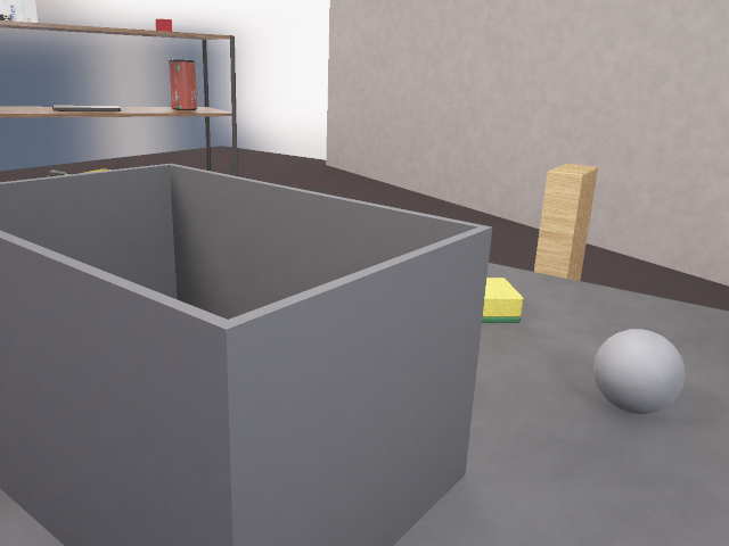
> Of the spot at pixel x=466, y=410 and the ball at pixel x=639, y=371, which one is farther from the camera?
ball at pixel x=639, y=371
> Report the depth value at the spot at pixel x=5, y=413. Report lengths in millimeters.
349
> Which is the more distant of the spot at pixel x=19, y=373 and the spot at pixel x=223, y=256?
spot at pixel x=223, y=256
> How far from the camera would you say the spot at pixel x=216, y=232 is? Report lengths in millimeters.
505
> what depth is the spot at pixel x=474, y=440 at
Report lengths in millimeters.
454
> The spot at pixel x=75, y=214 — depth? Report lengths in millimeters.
466
